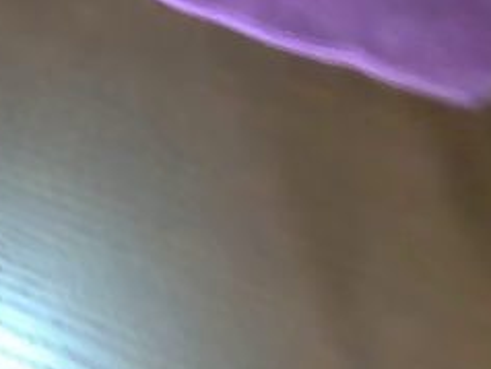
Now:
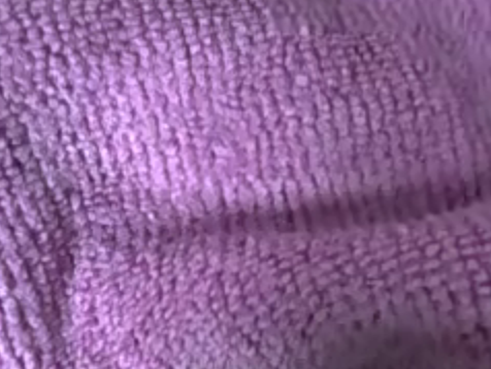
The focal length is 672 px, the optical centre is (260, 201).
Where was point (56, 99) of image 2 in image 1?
out of view
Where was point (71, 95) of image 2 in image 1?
out of view
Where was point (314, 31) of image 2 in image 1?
out of view
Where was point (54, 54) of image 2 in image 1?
out of view
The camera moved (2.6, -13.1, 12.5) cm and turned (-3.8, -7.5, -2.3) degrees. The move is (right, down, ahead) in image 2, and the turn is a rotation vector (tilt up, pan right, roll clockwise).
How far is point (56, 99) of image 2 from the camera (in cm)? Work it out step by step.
In image 1: out of view, so can't triangulate
Depth ≈ 9.7 cm
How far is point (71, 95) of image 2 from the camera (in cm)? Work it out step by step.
In image 1: out of view, so can't triangulate
Depth ≈ 9.7 cm
